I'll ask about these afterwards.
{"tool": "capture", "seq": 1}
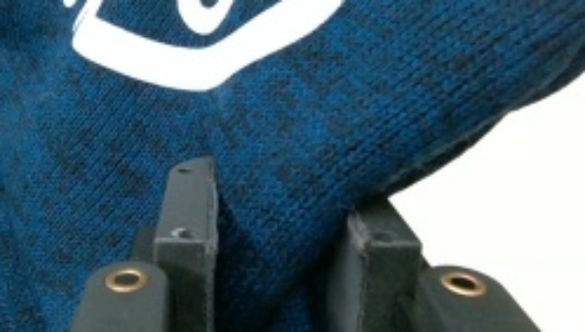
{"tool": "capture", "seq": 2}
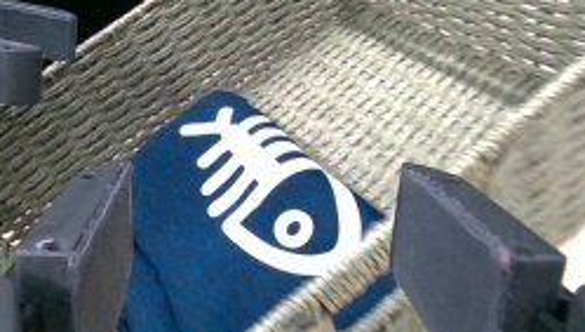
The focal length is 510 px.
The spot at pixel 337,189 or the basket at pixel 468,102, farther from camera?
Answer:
basket at pixel 468,102
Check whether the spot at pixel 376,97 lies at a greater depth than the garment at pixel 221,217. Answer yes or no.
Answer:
yes
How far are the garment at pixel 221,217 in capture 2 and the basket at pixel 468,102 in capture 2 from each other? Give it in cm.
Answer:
19.3
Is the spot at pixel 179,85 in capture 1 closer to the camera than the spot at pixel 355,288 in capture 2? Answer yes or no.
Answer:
yes
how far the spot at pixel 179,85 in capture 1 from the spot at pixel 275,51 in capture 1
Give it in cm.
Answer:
2.5
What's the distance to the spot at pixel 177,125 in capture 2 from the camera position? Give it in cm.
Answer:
35.0
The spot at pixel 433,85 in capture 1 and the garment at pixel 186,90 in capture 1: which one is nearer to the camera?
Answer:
spot at pixel 433,85 in capture 1
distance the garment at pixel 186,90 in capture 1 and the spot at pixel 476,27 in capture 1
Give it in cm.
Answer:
5.3
